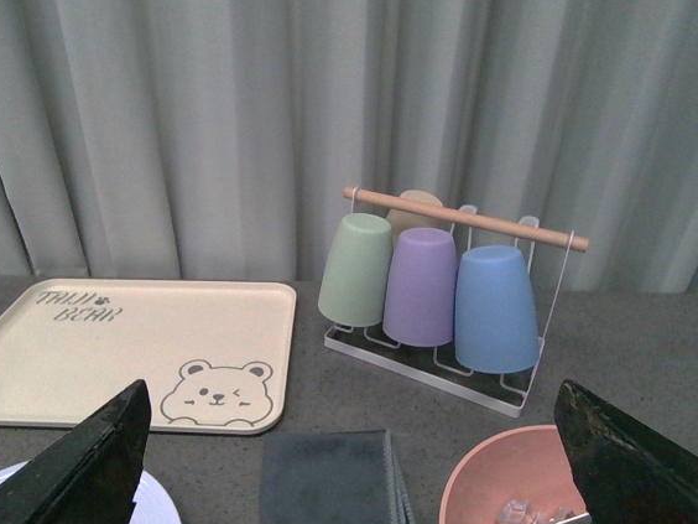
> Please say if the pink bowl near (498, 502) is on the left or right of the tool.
right
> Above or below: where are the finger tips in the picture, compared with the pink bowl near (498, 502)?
Above.
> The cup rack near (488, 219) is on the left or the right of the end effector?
right
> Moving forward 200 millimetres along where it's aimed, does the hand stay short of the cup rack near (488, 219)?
Yes.
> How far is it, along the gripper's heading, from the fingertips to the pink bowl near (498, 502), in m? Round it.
0.16
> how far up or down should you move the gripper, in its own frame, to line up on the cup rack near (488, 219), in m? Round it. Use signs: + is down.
0.12
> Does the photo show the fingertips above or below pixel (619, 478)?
Above.
